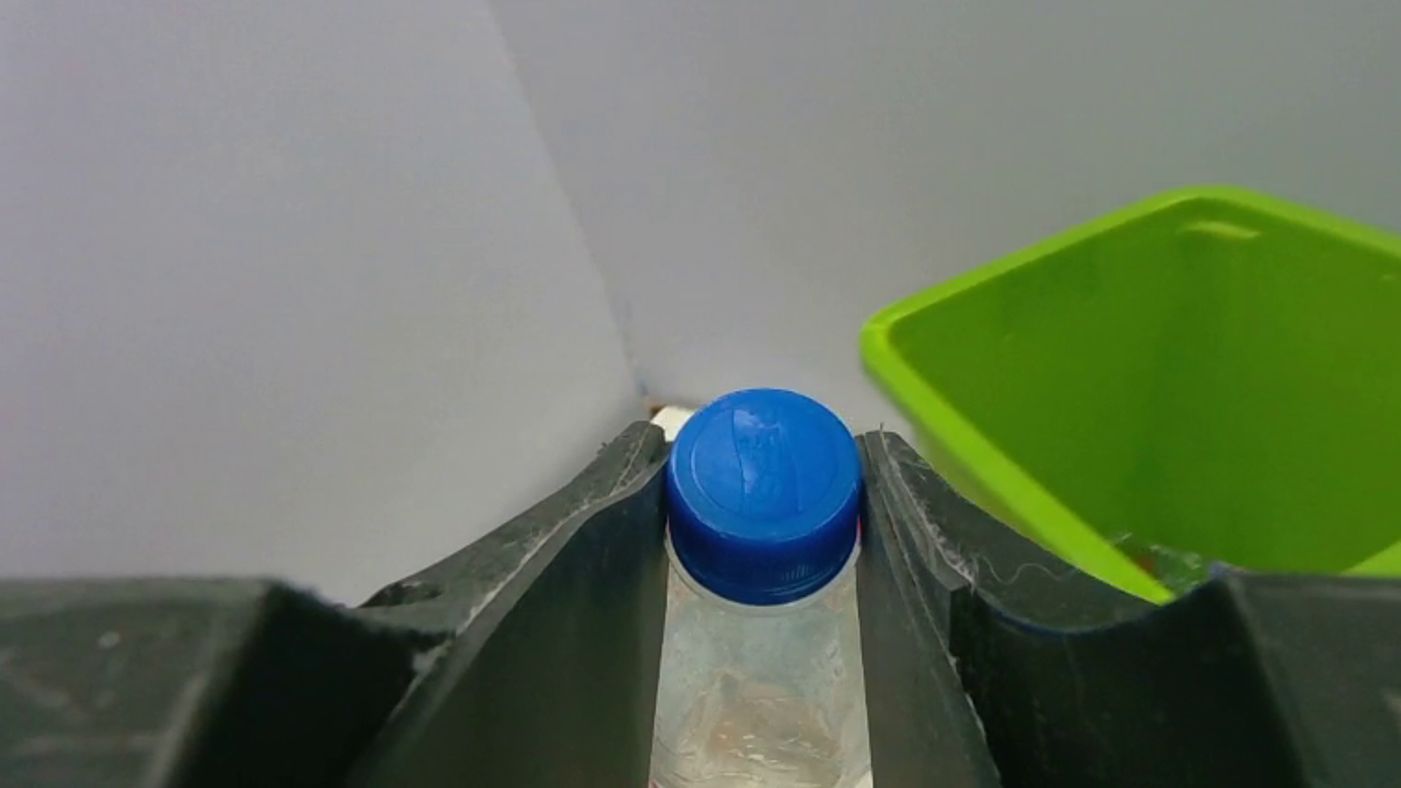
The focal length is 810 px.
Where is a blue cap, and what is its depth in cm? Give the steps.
Location: (764, 458)
Endpoints: (764, 390), (764, 603)
Apparent span = 603 - 390 = 213 px
Real span ~ 3.2 cm
Distance = focal length * real span / apparent span = 810 * 3.2 / 213 = 12.2 cm
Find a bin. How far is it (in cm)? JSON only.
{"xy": [1233, 381], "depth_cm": 58.2}
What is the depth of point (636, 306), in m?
1.057
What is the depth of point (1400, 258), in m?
0.446
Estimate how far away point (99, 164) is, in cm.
58.6
